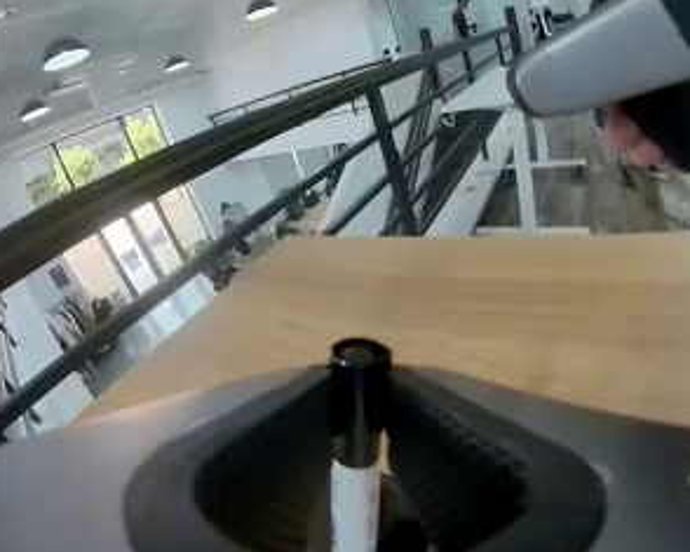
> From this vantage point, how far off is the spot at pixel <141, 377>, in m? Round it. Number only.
0.5
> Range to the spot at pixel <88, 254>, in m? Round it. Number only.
6.4
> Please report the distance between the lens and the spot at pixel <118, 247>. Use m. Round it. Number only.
6.8
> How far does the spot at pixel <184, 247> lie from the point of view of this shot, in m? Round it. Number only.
7.4
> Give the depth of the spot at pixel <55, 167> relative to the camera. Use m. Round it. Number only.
5.1
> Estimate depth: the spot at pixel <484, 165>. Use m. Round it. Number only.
2.2
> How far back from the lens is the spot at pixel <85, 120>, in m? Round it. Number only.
5.2
